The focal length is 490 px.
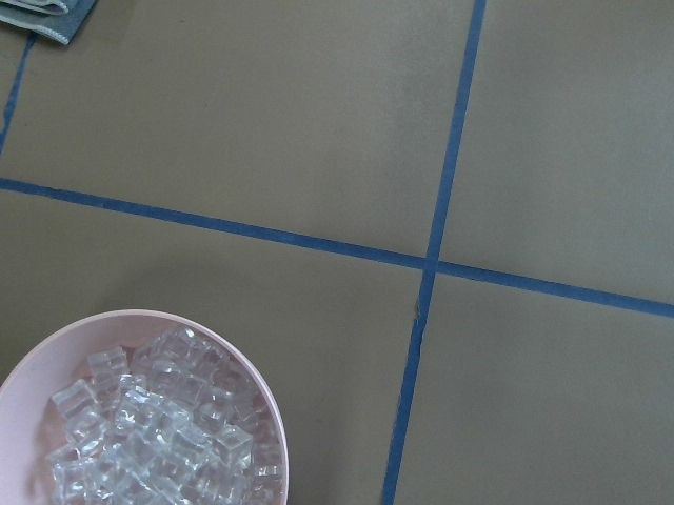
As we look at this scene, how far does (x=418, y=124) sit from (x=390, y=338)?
183 mm

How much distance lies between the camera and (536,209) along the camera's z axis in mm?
401

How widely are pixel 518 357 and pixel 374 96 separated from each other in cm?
24.9

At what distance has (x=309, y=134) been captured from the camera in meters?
0.425

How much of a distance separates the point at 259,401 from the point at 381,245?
15.7 cm

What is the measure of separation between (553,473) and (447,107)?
0.306 m

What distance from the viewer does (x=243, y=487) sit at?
33.1 cm

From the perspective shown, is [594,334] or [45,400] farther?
[594,334]

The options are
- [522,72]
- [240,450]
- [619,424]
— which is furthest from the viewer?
[522,72]

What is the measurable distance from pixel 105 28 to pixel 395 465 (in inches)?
18.34

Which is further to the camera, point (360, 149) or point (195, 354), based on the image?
point (360, 149)

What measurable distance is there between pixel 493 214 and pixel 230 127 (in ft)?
0.785

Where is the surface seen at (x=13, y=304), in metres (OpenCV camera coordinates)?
(-0.284, 0.047, 0.424)

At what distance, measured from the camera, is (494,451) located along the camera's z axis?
14.82 inches

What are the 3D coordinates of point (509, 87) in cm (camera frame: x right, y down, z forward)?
(14.6, -14.0, 41.7)

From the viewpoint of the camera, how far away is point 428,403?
385 mm

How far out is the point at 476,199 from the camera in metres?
0.406

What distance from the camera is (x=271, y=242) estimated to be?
16.29 inches

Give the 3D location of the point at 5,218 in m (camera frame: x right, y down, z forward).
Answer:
(-0.299, -0.029, 0.436)

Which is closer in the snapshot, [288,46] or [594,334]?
[594,334]

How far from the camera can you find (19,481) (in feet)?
1.097

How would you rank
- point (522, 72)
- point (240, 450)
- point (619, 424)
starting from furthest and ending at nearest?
point (522, 72)
point (619, 424)
point (240, 450)

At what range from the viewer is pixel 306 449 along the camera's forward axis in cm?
38.7
